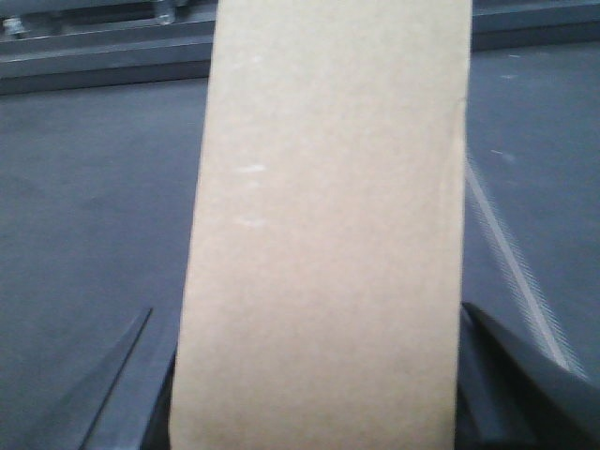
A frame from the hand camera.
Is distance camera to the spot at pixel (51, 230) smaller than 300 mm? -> No
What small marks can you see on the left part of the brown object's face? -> It has a couple of short, pale, whitish marks there.
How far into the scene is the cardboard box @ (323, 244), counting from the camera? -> About 84 mm
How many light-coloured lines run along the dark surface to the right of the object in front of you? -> One line.
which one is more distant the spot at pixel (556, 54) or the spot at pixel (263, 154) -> The spot at pixel (556, 54)
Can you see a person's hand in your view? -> No, there is no hand in view.
